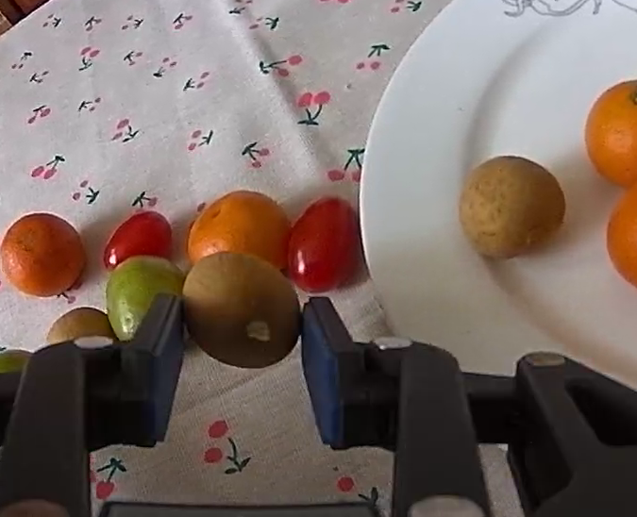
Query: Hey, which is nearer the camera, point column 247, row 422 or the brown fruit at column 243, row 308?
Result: brown fruit at column 243, row 308
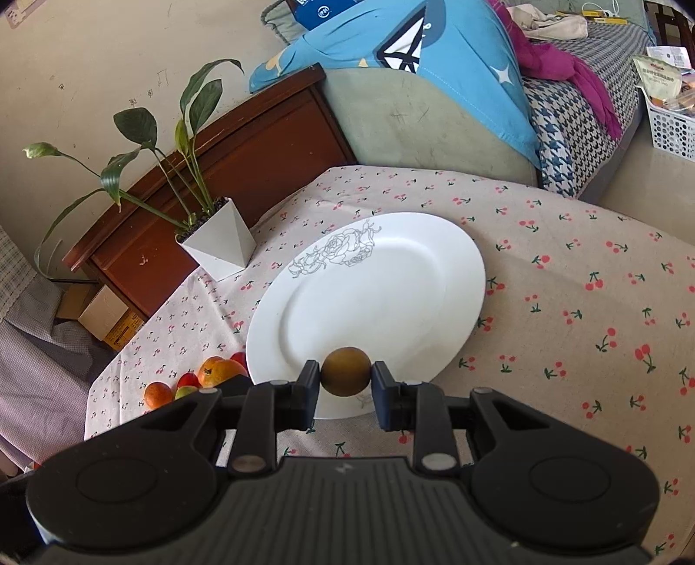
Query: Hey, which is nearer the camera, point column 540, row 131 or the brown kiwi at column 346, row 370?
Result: brown kiwi at column 346, row 370
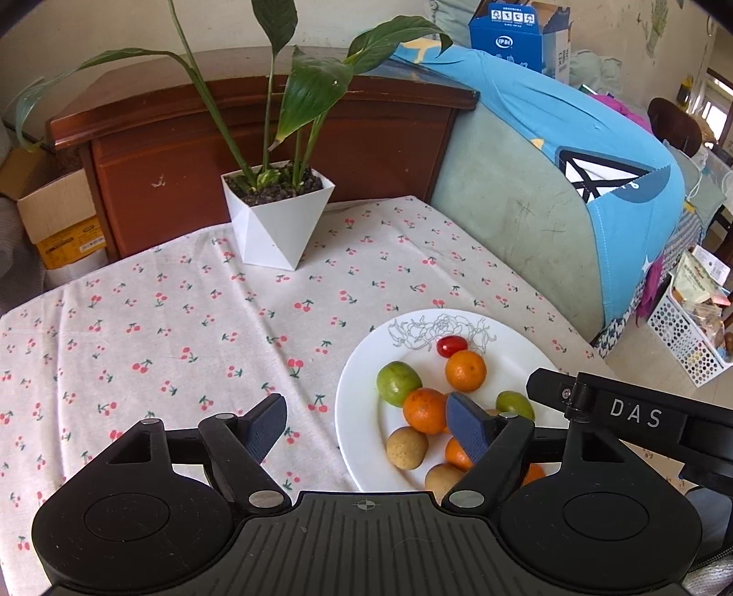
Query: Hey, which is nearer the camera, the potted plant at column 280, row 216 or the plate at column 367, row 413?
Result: plate
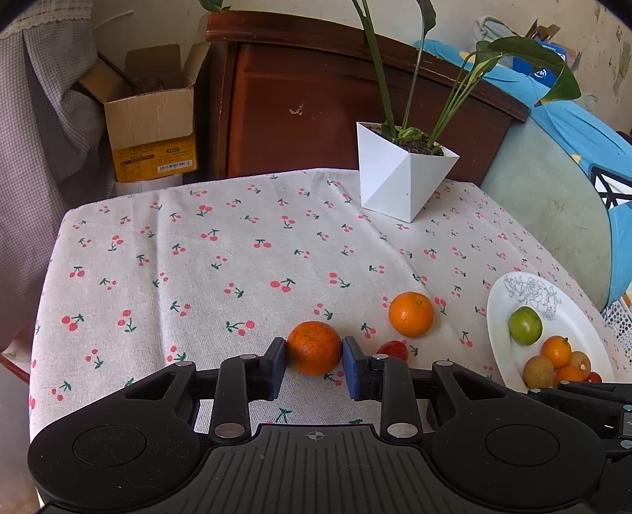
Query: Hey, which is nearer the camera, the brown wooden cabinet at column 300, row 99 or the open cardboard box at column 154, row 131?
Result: brown wooden cabinet
